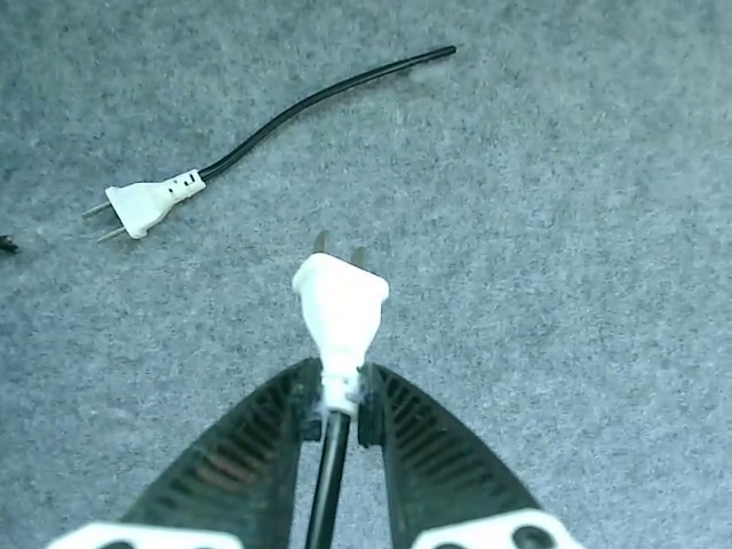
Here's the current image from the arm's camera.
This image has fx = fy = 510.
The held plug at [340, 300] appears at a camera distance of 13.4 centimeters.
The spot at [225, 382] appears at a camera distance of 24.4 centimeters.
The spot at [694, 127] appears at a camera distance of 25.2 centimeters.
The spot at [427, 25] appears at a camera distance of 23.2 centimeters.
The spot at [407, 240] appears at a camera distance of 24.4 centimeters.
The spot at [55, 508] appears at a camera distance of 24.4 centimeters.
